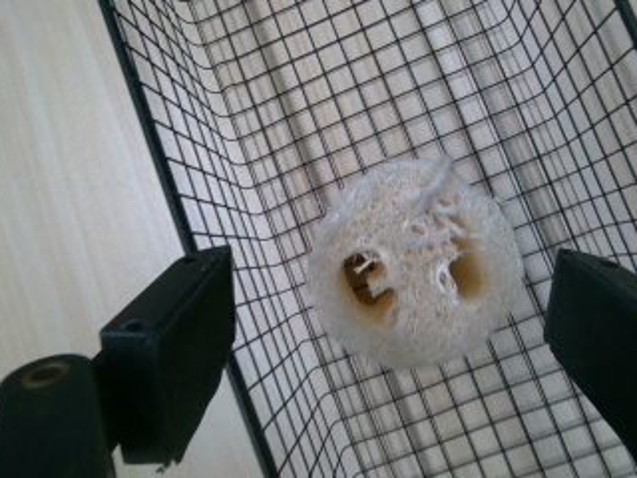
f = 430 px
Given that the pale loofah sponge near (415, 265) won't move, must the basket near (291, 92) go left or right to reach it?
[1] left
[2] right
[2]
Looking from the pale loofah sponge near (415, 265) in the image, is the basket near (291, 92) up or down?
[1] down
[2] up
[2]
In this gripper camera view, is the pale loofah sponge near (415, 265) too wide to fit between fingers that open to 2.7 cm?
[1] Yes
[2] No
[1]
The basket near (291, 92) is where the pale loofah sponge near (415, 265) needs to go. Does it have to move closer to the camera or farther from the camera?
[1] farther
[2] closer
[1]
